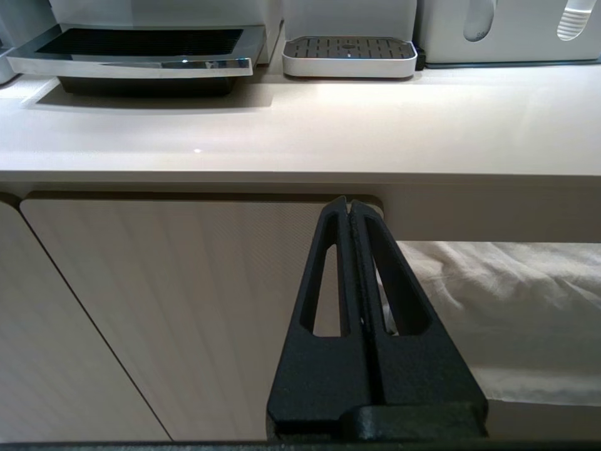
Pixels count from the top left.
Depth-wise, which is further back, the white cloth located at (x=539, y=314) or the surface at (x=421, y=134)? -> the white cloth located at (x=539, y=314)
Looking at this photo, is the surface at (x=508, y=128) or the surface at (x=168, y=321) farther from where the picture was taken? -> the surface at (x=168, y=321)
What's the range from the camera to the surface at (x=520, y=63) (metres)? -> 0.606 m
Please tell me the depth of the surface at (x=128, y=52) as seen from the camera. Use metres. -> 0.517 m
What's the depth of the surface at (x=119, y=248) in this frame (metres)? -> 0.493 m
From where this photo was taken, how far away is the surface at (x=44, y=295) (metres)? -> 0.571 m
